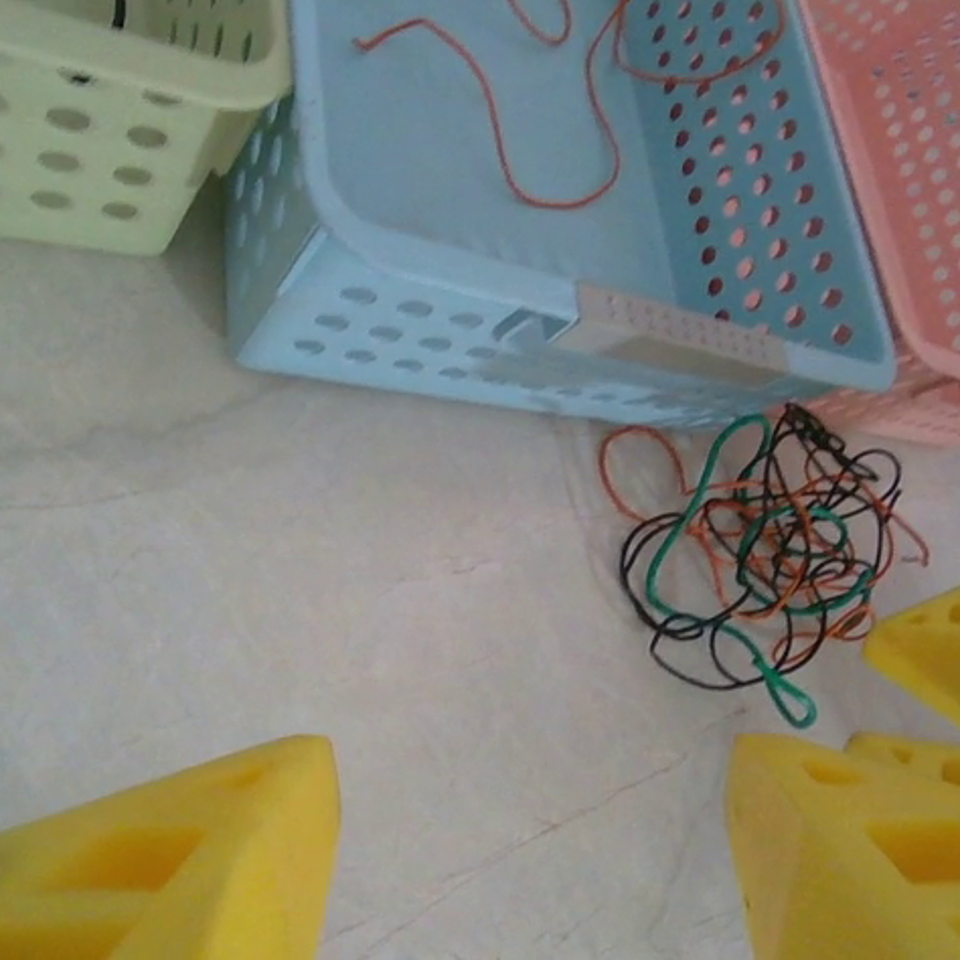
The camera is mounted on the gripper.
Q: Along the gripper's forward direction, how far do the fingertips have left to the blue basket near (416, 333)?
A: 0.130 m ahead.
